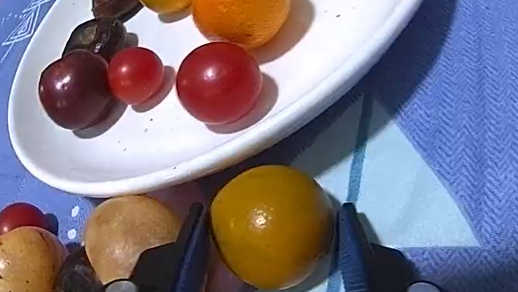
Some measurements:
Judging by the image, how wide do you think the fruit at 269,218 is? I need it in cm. 3 cm.
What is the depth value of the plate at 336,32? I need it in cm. 17 cm.
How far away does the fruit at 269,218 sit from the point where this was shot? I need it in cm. 10 cm.
